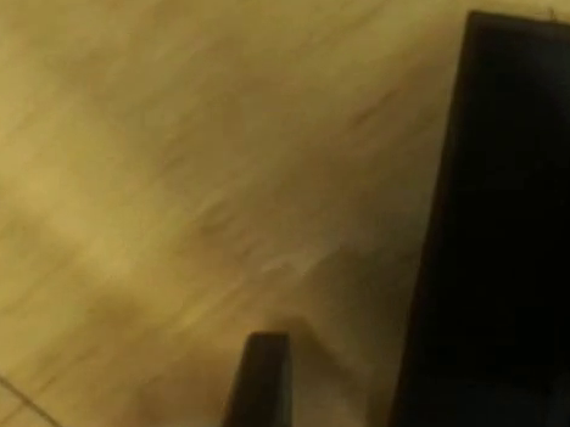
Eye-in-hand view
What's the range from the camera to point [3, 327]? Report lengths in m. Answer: 0.174
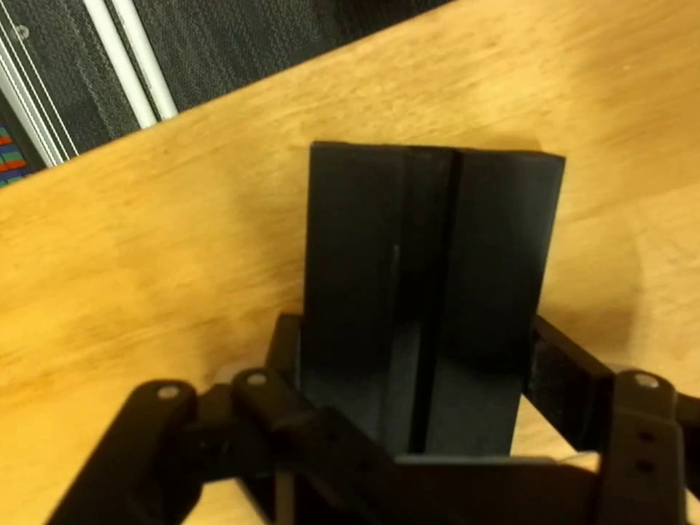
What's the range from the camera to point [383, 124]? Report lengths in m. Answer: 0.149
